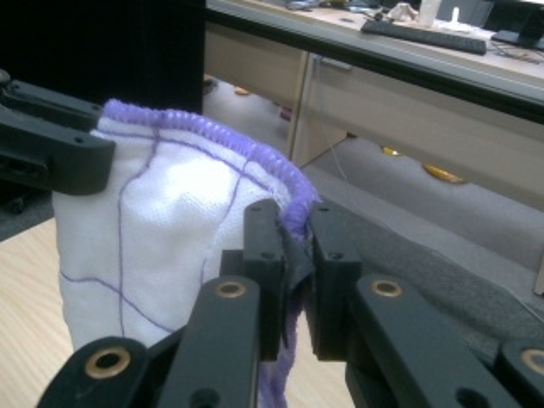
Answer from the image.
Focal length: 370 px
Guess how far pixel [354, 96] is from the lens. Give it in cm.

158.6 cm

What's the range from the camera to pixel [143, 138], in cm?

13.4 cm

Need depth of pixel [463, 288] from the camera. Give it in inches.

55.7 in

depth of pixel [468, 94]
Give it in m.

0.875 m

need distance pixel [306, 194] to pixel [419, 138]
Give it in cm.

150.3 cm

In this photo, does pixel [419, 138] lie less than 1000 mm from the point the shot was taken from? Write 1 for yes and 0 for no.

0

